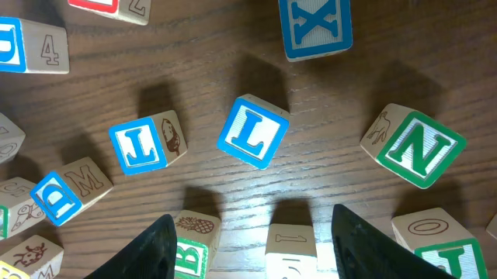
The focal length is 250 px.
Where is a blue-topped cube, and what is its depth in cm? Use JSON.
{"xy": [256, 126], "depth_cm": 12.9}
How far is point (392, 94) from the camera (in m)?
0.142
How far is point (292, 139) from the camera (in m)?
0.158
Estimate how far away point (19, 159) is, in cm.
20.0
